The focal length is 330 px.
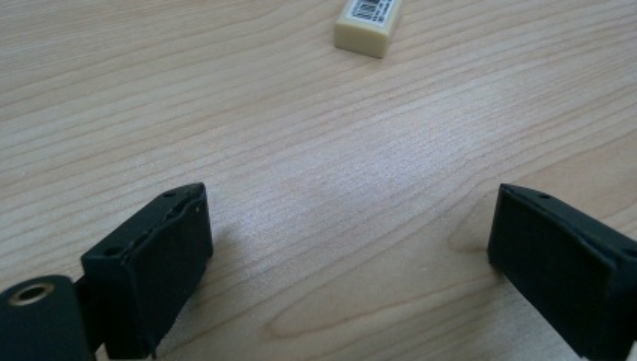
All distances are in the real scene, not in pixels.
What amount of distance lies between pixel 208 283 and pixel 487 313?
0.08m

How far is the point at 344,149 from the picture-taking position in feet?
0.39

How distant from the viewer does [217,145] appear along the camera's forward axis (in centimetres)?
11.9

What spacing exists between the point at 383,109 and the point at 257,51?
60mm

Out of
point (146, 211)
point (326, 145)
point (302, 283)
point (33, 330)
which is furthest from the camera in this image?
point (326, 145)

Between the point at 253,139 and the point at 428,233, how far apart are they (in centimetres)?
6.9

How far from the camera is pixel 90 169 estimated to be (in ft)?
0.37

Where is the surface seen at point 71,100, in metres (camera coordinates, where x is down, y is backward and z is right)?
(-0.032, -0.128, -0.098)

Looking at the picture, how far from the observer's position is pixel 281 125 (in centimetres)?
12.3

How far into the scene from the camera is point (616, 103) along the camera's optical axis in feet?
0.42

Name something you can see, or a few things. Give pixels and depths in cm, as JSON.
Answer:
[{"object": "eraser", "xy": [368, 23], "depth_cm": 13.1}]

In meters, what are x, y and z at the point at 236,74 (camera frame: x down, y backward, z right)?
(-0.044, -0.135, -0.034)

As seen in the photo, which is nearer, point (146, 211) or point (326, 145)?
point (146, 211)

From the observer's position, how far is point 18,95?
0.423ft

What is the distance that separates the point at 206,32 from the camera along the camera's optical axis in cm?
14.7

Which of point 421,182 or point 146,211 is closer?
point 146,211

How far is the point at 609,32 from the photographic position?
14.8 cm
